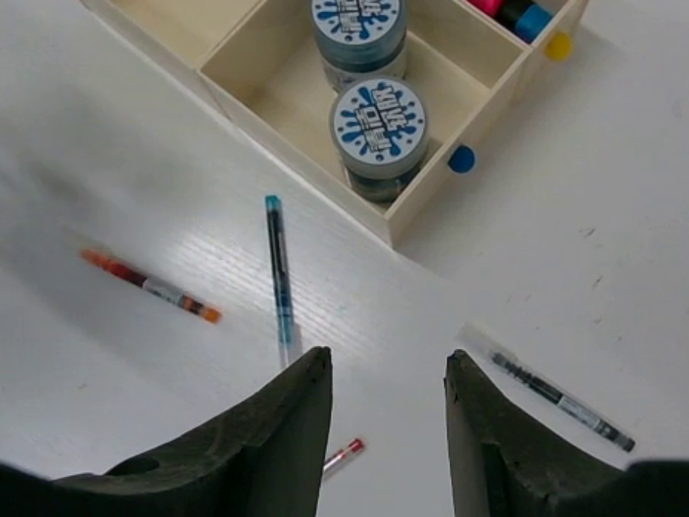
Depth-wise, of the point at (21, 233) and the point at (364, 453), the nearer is the point at (364, 453).
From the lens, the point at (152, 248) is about 0.453 metres away.
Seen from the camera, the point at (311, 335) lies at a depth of 0.421 metres.
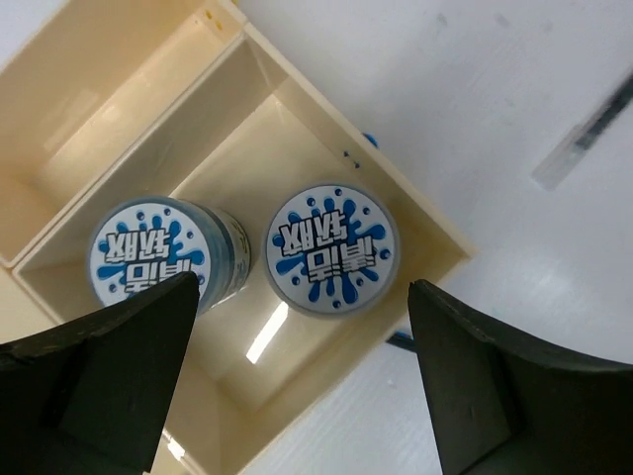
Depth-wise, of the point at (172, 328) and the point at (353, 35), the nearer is the point at (172, 328).
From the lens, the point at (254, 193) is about 0.249 metres away.
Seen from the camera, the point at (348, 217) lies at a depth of 0.176 metres.
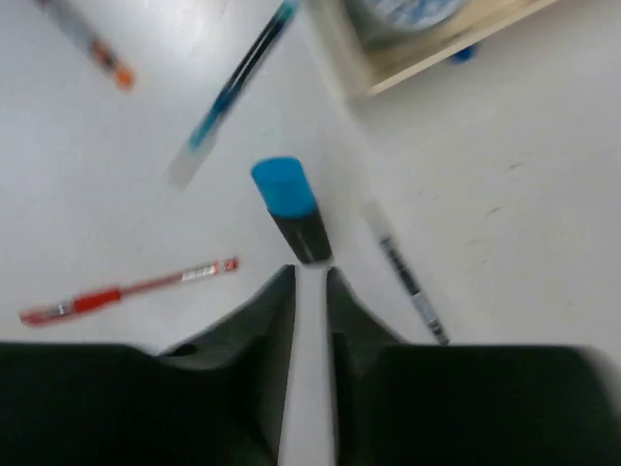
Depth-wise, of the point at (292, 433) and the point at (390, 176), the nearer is the point at (390, 176).
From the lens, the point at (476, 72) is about 0.285 metres away.
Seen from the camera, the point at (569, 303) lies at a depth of 0.352 metres.
